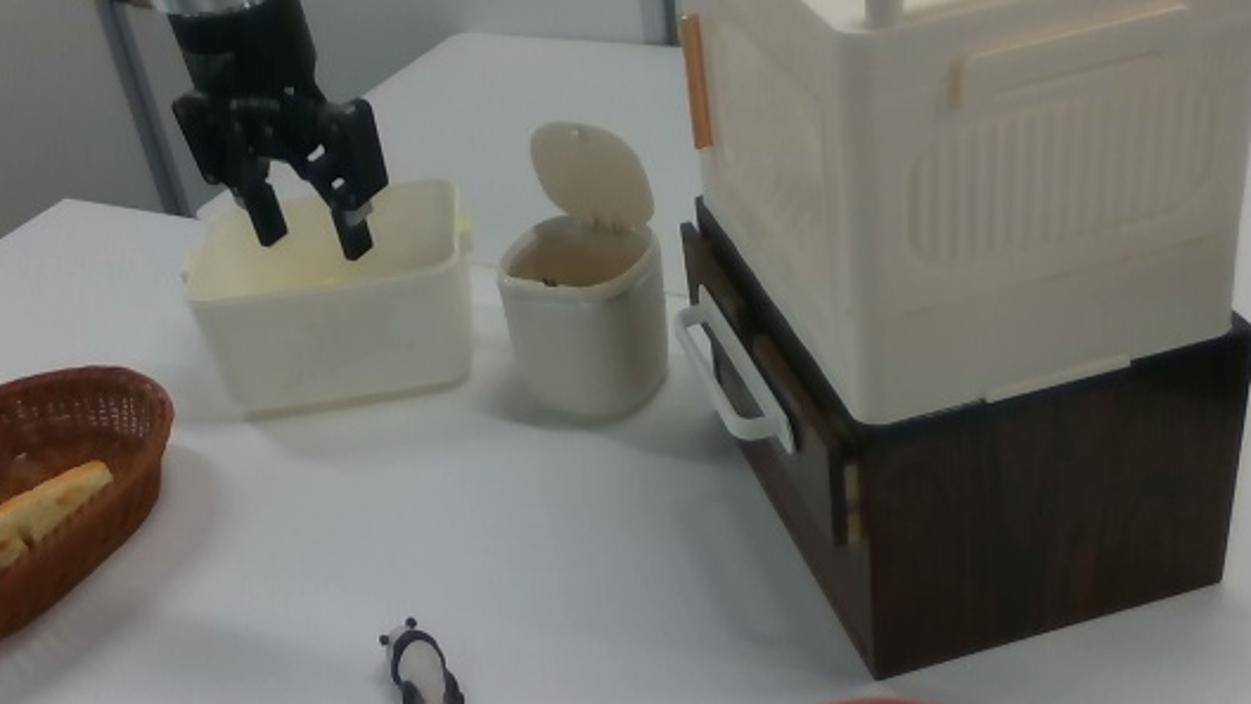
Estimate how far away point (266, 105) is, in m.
0.854
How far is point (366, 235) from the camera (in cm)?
89.2
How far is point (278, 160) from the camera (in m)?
0.878
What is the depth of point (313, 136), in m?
0.866
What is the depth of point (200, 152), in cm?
91.0
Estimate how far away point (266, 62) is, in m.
0.820
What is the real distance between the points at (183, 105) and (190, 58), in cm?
7.3
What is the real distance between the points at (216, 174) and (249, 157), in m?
0.030
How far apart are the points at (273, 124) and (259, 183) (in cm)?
8.1
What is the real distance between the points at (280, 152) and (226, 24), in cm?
8.7
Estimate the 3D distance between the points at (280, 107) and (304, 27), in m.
0.049
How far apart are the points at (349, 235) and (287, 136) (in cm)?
7.2
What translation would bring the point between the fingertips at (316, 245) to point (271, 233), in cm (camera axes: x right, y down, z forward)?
-3.2, -0.9, 1.3
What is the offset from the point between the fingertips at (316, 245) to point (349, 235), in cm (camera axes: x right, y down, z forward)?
2.8, -0.3, -3.7
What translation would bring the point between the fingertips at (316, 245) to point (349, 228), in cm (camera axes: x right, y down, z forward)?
2.9, -0.7, -3.8
